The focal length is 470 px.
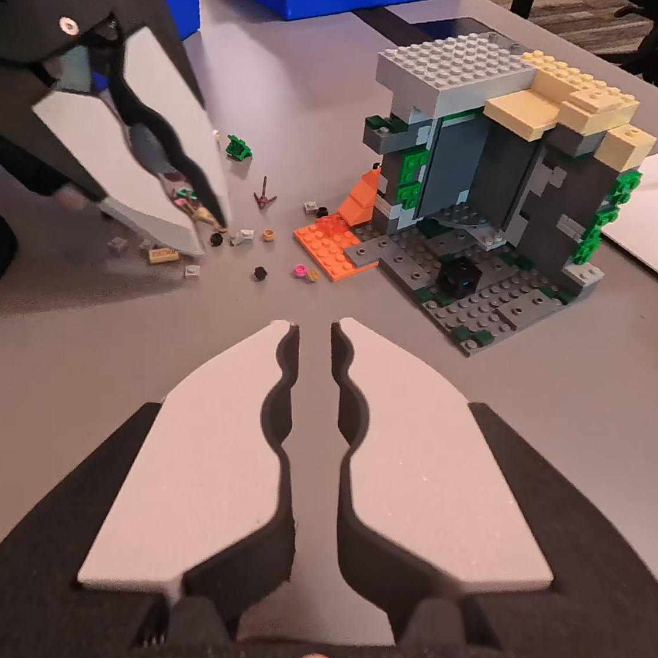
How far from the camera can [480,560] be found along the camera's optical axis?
65 mm

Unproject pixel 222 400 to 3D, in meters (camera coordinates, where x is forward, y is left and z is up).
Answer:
(0.095, 0.022, -0.015)

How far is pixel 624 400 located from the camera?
234 millimetres

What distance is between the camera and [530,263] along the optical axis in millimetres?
289

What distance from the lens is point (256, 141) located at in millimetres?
375

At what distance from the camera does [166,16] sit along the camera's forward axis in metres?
0.222

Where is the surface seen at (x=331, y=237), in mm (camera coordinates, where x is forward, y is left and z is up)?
(297, -1, 55)

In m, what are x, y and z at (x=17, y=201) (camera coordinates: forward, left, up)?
(0.305, 0.202, 0.081)

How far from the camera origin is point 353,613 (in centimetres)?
16.2

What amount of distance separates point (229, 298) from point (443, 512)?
209mm

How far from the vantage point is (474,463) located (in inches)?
3.18

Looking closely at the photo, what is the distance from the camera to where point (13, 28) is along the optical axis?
7.00 inches

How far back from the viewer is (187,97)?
0.757ft
